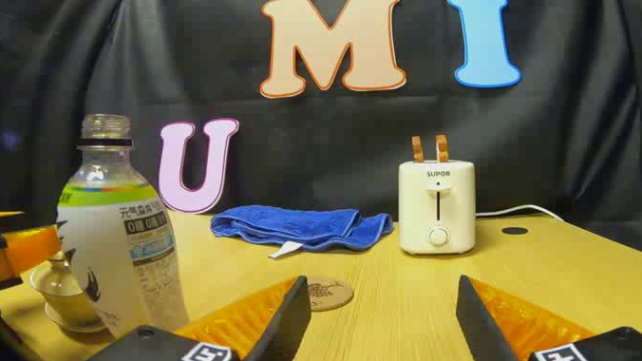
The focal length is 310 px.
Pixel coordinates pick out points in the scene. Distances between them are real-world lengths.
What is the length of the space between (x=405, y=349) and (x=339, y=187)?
58.9 centimetres

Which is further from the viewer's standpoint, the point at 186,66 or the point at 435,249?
the point at 186,66

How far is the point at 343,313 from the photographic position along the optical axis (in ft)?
1.101

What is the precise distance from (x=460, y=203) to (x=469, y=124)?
0.341 m

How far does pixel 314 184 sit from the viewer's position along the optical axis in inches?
32.34

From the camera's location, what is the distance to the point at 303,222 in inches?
28.42

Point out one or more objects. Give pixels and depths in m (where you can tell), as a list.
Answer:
- bottle (119, 238)
- white toaster (436, 205): 0.470 m
- coaster (328, 294): 0.390 m
- teacup (62, 291)
- folded blue towel (299, 226): 0.700 m
- wooden table (589, 276): 0.276 m

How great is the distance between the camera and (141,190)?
0.450 feet

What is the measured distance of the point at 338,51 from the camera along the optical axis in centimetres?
75.3

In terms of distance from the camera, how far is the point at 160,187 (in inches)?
32.36

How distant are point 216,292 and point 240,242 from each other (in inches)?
10.25

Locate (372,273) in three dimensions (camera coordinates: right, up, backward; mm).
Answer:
(76, -169, -460)

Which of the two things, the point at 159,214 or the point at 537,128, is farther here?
the point at 537,128

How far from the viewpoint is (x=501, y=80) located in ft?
2.067

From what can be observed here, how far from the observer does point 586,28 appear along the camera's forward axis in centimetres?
48.7

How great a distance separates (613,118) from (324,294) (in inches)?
33.97

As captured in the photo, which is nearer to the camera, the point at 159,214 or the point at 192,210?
the point at 159,214

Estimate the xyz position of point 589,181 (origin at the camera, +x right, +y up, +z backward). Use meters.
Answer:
(0.710, -0.027, -0.583)
